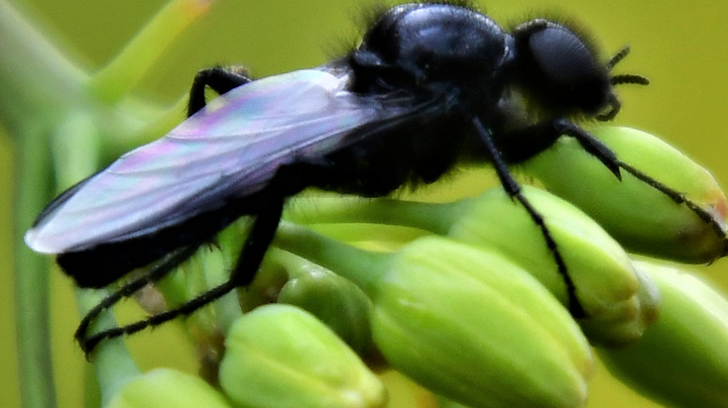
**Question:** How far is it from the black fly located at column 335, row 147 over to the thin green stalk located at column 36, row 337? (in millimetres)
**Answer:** 6

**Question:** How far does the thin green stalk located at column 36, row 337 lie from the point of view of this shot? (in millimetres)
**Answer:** 41

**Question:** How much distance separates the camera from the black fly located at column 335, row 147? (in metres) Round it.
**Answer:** 0.04

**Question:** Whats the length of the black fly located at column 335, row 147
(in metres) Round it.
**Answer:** 0.01

